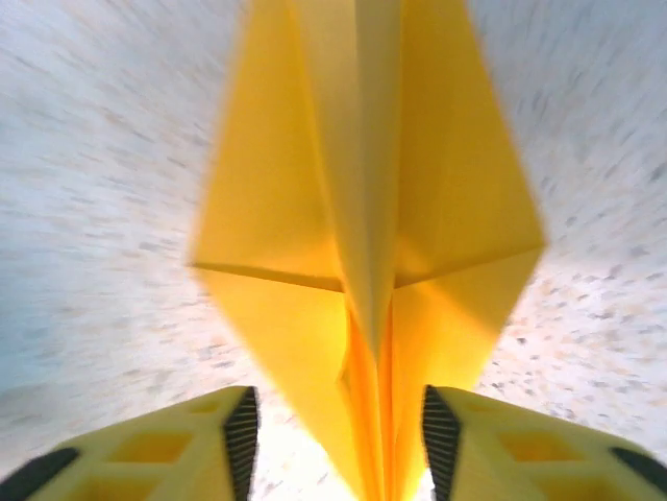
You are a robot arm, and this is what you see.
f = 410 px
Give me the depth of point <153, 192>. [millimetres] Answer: 152 millimetres.
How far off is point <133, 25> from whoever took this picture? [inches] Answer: 5.7 inches.
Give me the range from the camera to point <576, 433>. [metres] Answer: 0.067 metres.
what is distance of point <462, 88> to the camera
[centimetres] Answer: 13.3 centimetres.
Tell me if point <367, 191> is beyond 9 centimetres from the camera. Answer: Yes.
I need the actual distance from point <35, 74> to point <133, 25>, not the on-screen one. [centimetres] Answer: 4.3 centimetres.
